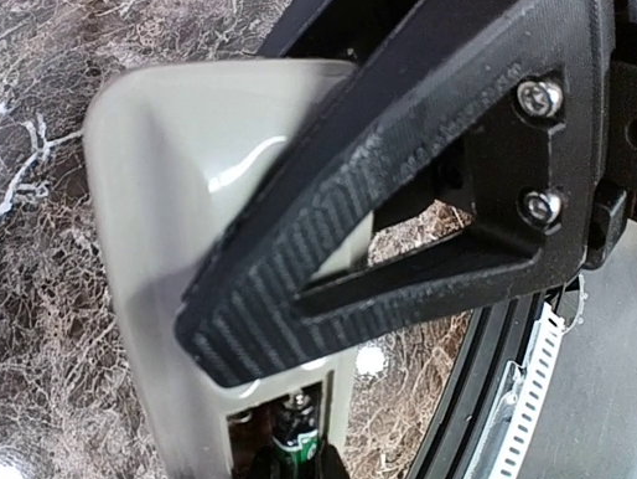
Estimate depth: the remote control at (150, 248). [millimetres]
About 56 mm
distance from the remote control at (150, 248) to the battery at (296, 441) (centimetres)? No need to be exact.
About 5 cm
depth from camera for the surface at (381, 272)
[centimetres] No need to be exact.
About 7 cm
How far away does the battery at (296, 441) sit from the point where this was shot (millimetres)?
About 82 mm
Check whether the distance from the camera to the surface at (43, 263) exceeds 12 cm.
Yep
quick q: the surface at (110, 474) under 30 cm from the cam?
Yep
